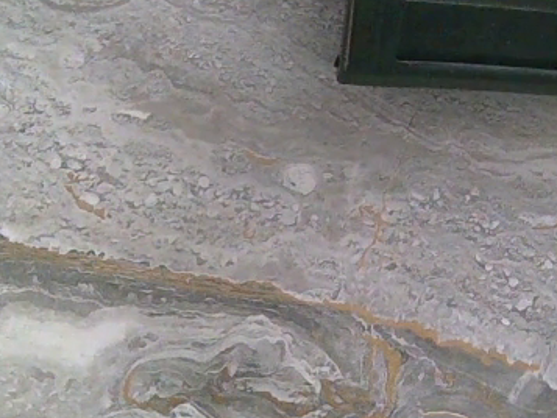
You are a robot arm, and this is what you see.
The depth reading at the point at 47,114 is 192 mm.
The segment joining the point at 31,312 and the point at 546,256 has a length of 158 mm.
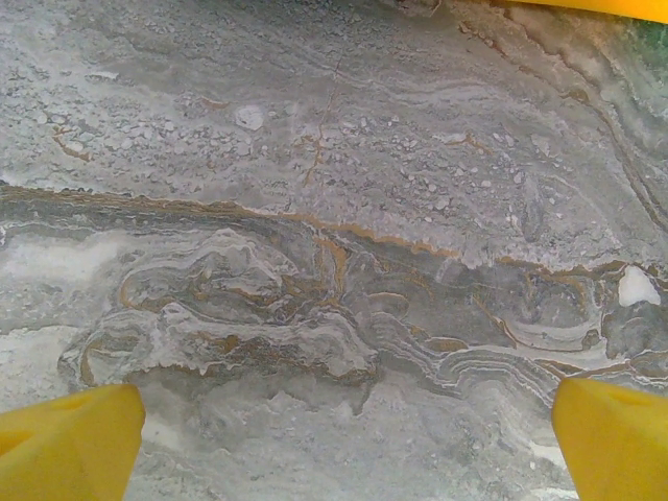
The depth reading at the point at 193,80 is 154 mm.
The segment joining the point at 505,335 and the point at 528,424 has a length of 35 mm.
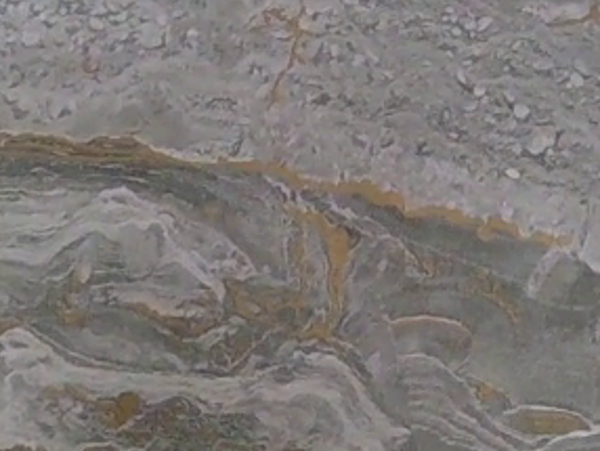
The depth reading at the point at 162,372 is 149 mm.
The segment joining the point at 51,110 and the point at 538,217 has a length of 98 mm.
